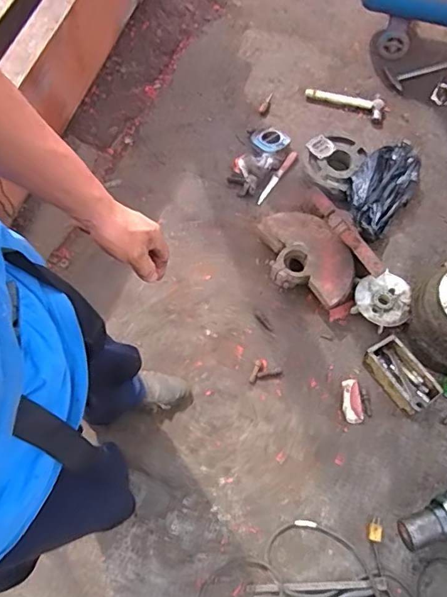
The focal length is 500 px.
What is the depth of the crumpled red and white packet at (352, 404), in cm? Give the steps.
Edge pixels: (348, 379), (354, 424)
Physical span ≈ 12.7 cm
Span in pixels = √((354 − 348)² + (424 − 379)²) = 45 px
Depth = focal length × physical span ÷ span in pixels = 500 × 12.7 ÷ 45 = 141.1 cm
